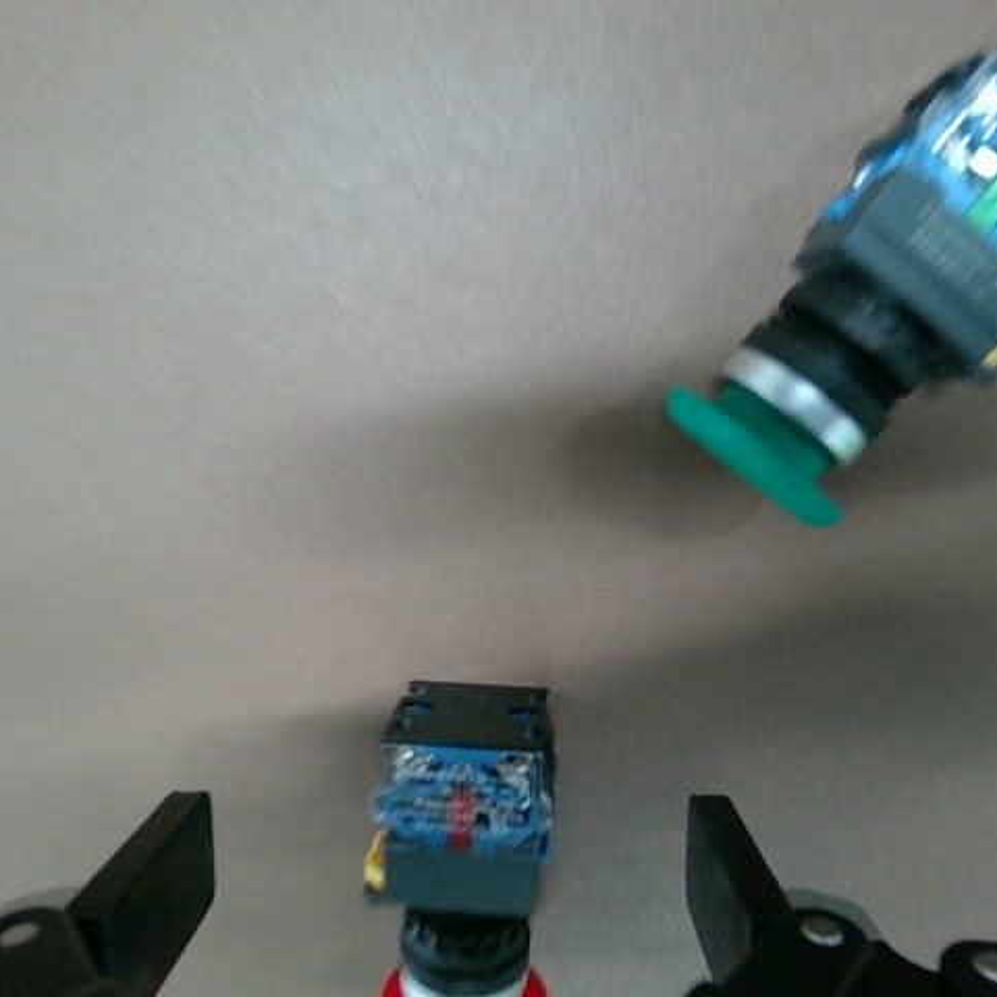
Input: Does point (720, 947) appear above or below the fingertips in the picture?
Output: Below.
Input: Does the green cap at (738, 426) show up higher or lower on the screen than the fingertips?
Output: Higher.
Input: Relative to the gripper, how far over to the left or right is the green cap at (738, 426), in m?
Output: Right: 0.051 meters.
